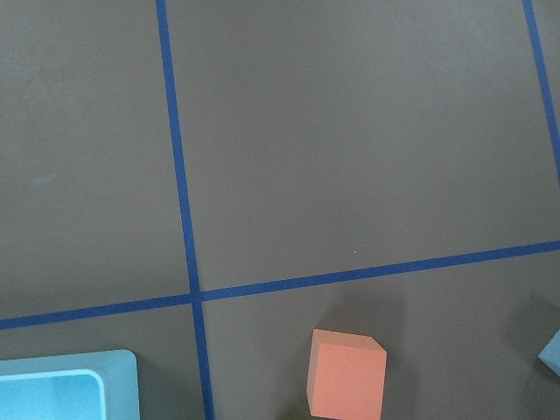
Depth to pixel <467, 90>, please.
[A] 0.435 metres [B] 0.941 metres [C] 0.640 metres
A
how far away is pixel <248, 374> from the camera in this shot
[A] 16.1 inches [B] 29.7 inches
A
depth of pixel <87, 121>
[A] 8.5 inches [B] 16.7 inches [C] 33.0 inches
B
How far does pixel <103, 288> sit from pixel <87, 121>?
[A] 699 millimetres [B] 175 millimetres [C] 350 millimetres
B
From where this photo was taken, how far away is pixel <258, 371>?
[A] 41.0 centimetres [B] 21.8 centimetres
A
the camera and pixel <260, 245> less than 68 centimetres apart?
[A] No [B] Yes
B
